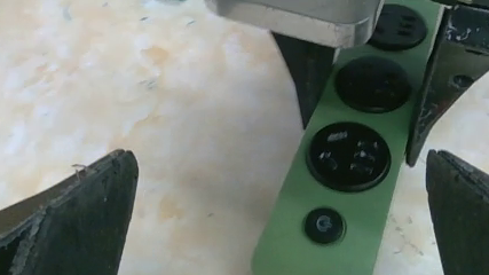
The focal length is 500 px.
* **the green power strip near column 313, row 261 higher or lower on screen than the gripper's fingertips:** lower
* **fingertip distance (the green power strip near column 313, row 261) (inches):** 2.5
